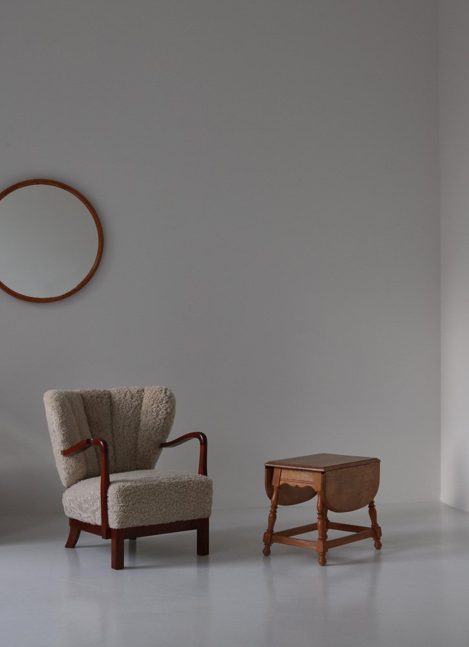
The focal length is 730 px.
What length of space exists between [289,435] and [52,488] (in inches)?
57.2

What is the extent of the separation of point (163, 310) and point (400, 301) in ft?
5.04

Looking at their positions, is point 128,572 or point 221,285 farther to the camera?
point 221,285

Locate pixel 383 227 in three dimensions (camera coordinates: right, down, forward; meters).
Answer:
(0.96, -0.62, 4.70)

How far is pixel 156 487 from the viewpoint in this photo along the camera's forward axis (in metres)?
3.09

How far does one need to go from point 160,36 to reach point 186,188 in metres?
0.94

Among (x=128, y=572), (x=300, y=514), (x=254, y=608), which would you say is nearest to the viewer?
(x=254, y=608)

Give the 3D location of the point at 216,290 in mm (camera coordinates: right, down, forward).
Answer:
(-111, -201, 4469)

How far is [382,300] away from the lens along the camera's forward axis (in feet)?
15.4

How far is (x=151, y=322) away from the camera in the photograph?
4.38 meters

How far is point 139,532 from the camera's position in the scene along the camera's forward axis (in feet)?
10.1

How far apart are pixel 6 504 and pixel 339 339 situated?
2224 millimetres

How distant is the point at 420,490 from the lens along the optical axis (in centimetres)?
467

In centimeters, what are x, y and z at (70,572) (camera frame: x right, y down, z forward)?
(-67, 102, 300)

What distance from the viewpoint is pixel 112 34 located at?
438 centimetres

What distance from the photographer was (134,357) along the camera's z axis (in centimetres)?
435

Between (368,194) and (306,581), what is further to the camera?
(368,194)

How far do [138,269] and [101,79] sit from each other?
3.79ft

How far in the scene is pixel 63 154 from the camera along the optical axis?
4.30 meters

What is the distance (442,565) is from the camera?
309 centimetres

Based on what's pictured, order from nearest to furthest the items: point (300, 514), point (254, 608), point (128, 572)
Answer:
point (254, 608), point (128, 572), point (300, 514)

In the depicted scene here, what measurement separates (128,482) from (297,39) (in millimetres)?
3038
